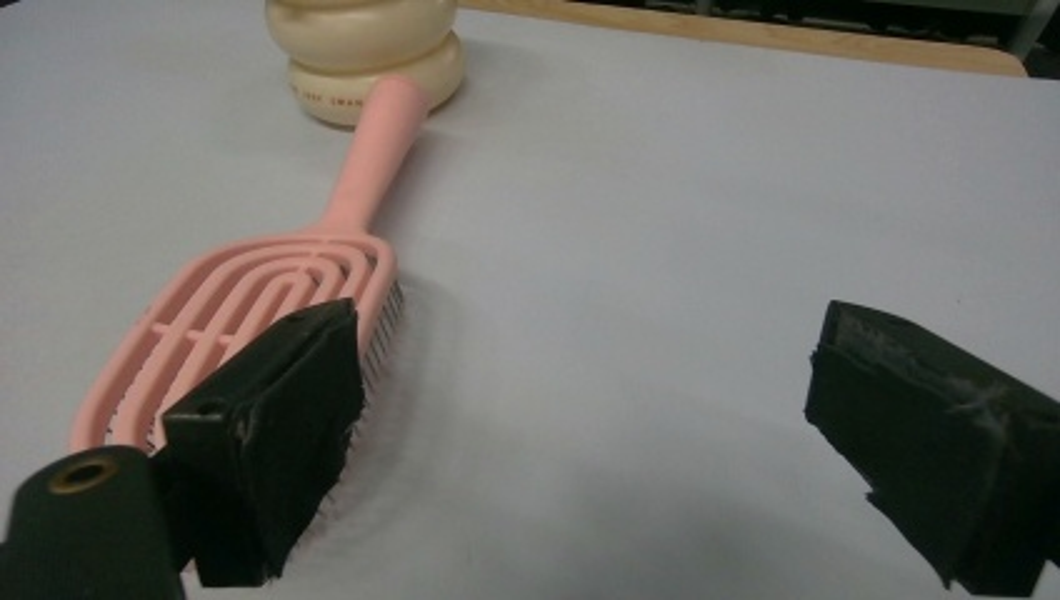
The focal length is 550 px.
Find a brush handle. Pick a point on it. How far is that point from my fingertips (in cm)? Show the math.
Where the fingertips would meet: pixel (572, 331), depth ≈ 11.2 cm
Brush handle: pixel (396, 103), depth ≈ 26.1 cm
Forward = object depth − fingertip depth = 26.1 − 11.2 = 14.9 cm
Right of the fingertips ≈ -7.3 cm
Down from the fingertips ≈ -10.1 cm
Total distance = √(forward² + right² + down²) = √(14.9² + (-7.3)² + (-10.1)²) = 19.4 cm
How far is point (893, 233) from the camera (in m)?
0.224
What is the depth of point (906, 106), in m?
0.292
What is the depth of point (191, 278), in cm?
17.8
